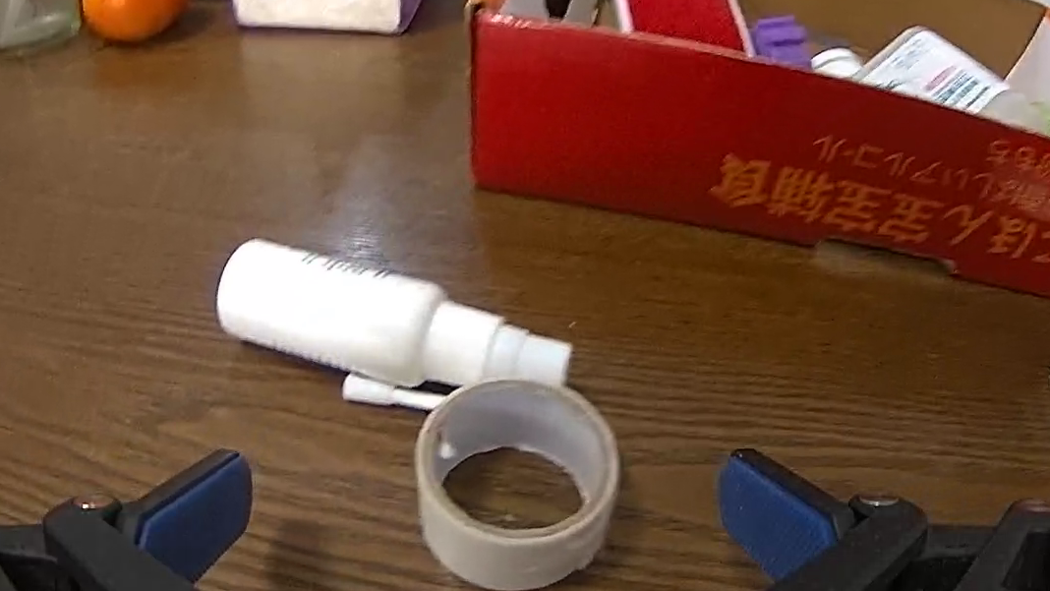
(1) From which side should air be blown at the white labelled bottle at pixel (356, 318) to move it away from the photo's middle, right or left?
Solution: right
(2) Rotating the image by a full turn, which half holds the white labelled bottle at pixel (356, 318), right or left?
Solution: left
